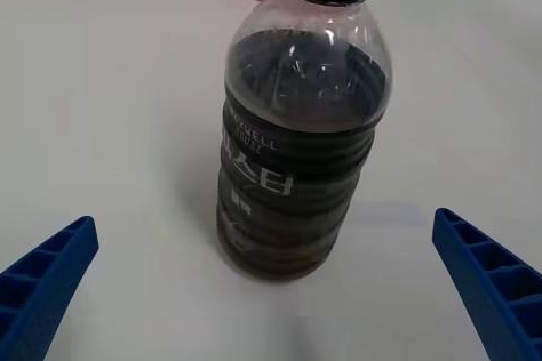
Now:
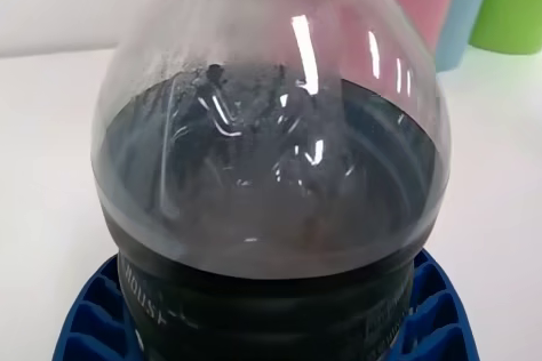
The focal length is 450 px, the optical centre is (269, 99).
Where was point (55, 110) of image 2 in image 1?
out of view
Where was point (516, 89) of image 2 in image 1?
out of view
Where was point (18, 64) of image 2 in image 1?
out of view
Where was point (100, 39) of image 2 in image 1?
out of view
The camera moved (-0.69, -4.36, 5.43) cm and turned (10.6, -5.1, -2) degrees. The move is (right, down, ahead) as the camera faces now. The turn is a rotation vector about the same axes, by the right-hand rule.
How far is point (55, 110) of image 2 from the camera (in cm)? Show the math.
Match in image 1: out of view, so can't triangulate
Estimated depth: about 42.9 cm
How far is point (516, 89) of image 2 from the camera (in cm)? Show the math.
Match in image 1: out of view, so can't triangulate
Estimated depth: about 54.1 cm
